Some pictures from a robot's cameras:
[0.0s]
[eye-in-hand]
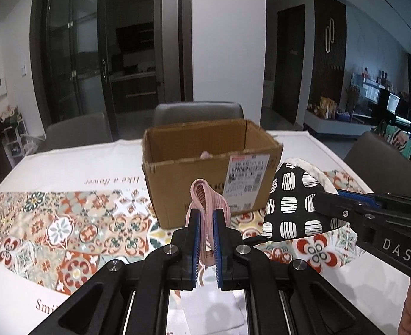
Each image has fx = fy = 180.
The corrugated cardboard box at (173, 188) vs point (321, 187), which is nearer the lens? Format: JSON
{"answer": "point (321, 187)"}
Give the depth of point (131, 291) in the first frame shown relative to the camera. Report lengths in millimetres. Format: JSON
{"answer_mm": 65}
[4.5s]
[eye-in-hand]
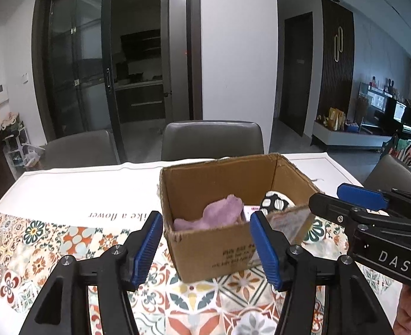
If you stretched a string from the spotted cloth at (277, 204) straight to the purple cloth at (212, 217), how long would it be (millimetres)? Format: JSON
{"answer_mm": 121}
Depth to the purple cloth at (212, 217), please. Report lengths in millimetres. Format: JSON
{"answer_mm": 328}
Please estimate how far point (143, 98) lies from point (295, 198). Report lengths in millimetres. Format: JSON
{"answer_mm": 3231}
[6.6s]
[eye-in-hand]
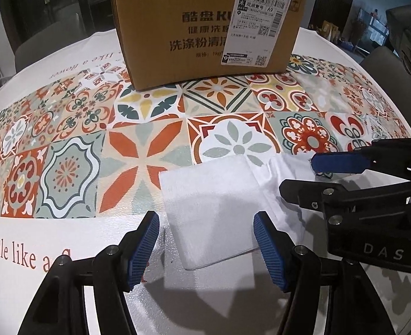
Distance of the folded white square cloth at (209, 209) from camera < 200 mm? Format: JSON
{"answer": true}
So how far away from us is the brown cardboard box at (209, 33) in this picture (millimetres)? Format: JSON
{"answer_mm": 165}
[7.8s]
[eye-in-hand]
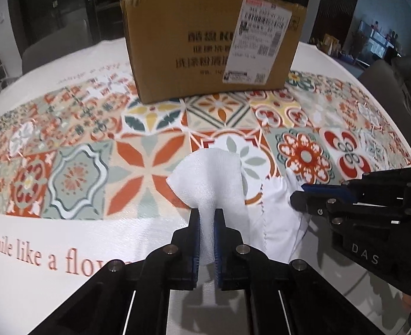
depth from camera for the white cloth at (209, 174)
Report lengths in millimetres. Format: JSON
{"answer_mm": 127}
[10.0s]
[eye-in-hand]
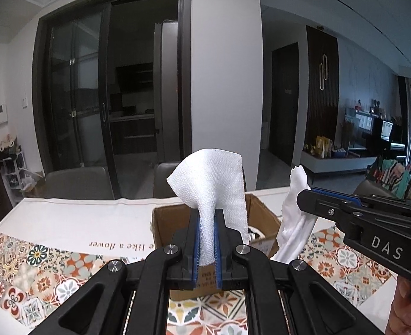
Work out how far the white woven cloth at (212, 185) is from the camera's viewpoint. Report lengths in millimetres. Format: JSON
{"answer_mm": 126}
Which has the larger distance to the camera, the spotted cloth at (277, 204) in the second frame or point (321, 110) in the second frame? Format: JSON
{"answer": "point (321, 110) in the second frame"}
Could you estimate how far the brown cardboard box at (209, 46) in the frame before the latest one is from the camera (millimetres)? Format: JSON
{"answer_mm": 180}
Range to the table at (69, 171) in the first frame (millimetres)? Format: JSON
{"answer_mm": 498}
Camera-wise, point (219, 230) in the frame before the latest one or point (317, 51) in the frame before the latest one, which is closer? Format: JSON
{"answer": "point (219, 230) in the frame before the latest one"}
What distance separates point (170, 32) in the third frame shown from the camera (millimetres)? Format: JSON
{"answer_mm": 151}
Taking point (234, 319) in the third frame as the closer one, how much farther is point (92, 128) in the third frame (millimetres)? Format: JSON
{"answer_mm": 85}
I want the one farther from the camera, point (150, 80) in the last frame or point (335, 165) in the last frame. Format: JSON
{"answer": "point (150, 80) in the last frame"}
